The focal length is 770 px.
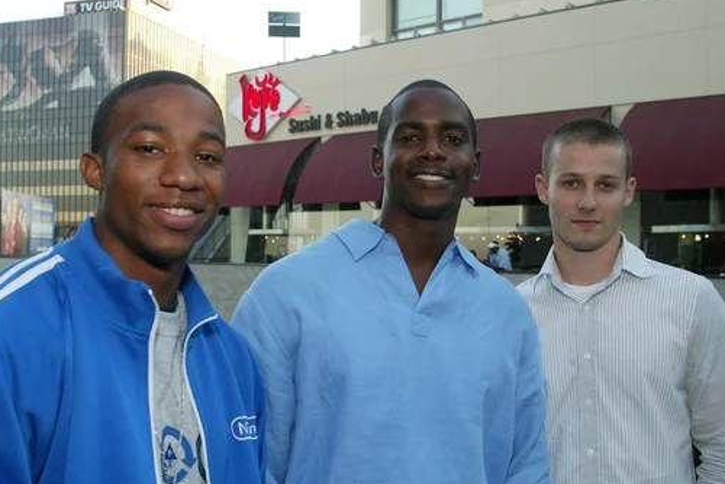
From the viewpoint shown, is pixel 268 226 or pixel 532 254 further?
pixel 268 226

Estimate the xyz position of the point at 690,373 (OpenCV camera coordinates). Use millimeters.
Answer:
(1189, 476, 2795)

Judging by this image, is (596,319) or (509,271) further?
(509,271)

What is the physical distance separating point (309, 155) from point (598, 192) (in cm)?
1835

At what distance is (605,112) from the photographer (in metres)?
16.3

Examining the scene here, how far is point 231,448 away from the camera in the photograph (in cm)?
184

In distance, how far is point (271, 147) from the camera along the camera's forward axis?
21702mm

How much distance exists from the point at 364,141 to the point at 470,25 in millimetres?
3941

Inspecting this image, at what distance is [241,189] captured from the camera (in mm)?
21346

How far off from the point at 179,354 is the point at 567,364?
1587mm

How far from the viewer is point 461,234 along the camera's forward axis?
61.6 ft

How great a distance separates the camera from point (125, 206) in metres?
1.81

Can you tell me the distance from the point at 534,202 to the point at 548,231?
731mm

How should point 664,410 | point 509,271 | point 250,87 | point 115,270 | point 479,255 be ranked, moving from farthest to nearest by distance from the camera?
1. point 250,87
2. point 479,255
3. point 509,271
4. point 664,410
5. point 115,270

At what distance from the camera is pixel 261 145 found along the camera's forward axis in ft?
72.4

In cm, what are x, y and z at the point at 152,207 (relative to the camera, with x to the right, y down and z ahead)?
(-50, -8, 182)

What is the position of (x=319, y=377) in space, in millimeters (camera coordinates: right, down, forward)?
(-123, 389, 2189)

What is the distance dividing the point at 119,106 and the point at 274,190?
744 inches

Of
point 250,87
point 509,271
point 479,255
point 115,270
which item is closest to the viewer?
point 115,270

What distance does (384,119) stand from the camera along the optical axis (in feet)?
8.57

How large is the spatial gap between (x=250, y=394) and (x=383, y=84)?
18.5 m

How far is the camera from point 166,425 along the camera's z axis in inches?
68.3

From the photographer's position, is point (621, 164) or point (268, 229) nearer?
point (621, 164)
